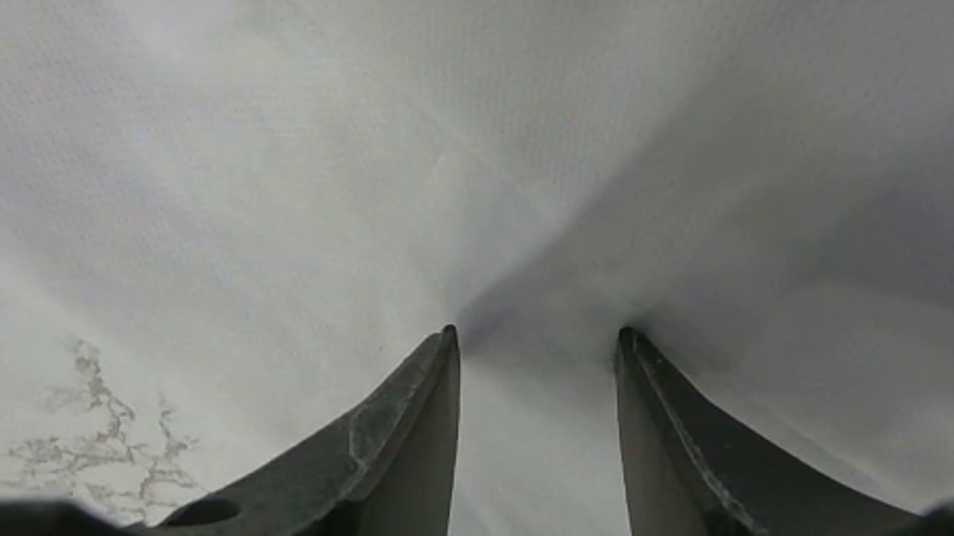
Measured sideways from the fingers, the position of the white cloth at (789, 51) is 0.034 meters to the right.
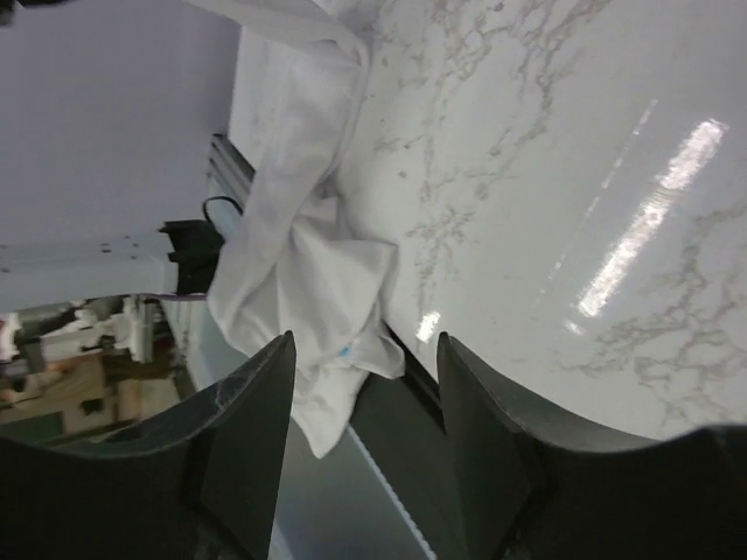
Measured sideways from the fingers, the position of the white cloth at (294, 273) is 0.079 meters to the left.
